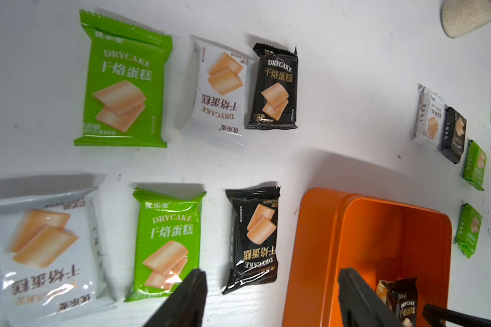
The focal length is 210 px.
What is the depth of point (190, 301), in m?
0.08
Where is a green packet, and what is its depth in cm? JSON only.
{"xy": [468, 230], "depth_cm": 37.1}
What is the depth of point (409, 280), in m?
0.27
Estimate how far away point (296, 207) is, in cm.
22.7
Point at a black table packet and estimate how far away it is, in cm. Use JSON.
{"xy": [253, 236], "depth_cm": 18.8}
